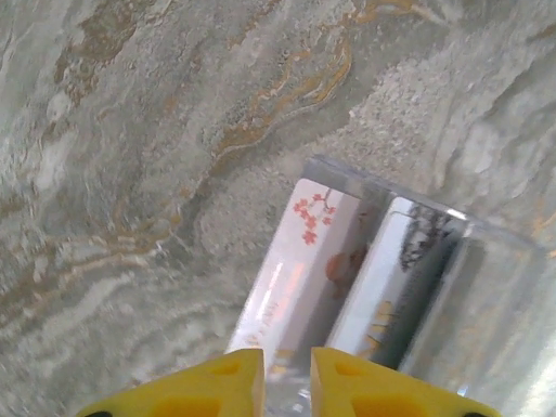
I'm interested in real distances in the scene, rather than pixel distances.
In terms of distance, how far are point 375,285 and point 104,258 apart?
15.5 centimetres

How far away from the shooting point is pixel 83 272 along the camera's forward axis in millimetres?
243

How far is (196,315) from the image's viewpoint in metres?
0.235

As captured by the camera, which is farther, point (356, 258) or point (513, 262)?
point (513, 262)

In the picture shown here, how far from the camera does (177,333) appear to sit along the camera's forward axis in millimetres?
237

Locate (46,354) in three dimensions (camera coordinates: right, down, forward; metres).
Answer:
(-0.138, 0.087, 0.250)

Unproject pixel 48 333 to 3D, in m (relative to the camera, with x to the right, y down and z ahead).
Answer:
(-0.136, 0.074, 0.249)

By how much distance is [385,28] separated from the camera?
20.9 cm

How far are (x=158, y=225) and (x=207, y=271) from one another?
0.121ft

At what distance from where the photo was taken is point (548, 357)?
0.209 metres

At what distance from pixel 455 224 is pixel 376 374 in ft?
0.419

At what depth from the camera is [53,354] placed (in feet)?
0.819

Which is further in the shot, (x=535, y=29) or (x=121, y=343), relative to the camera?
(x=121, y=343)

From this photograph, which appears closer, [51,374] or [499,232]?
[499,232]

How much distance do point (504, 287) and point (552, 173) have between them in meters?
0.060

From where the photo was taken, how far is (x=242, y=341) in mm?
167

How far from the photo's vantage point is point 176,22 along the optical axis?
0.736 feet
